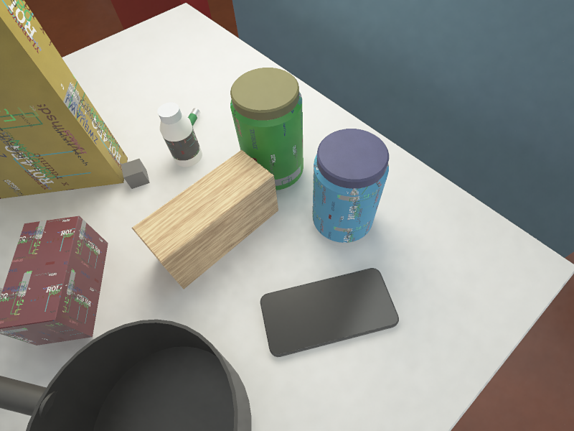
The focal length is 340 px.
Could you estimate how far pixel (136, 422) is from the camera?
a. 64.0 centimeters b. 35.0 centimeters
b

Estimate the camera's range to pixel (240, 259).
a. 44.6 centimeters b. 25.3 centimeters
a

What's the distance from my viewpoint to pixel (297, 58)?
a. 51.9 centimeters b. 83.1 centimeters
b

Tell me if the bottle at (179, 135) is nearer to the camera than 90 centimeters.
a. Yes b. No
a

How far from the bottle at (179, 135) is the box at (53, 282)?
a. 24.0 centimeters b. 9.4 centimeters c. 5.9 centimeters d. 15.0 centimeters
a

